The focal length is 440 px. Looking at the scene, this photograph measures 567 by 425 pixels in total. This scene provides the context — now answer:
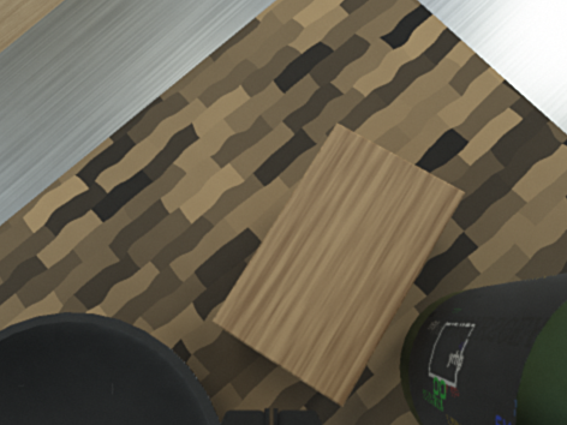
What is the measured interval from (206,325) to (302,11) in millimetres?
142

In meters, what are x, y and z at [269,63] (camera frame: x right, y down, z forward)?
(-0.006, -0.065, 0.196)

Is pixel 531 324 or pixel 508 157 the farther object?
pixel 508 157

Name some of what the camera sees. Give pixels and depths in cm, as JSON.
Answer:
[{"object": "block", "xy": [339, 262], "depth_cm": 13.2}, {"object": "bottle", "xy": [548, 390], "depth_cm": 6.7}]

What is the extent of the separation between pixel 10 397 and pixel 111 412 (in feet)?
0.118

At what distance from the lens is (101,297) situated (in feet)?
0.576

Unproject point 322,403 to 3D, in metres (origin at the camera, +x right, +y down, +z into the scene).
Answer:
(0.014, 0.072, 0.163)

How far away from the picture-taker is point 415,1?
19.9 centimetres

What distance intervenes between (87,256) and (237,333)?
0.086 metres

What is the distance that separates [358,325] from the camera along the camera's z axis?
5.01 inches

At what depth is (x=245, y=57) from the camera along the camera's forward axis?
0.197 meters

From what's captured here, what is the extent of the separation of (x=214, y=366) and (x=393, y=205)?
9.2 centimetres

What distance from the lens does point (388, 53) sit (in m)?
0.194

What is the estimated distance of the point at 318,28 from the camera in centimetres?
19.8

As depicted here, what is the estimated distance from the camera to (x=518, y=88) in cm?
18.9

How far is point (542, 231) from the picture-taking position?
174 mm
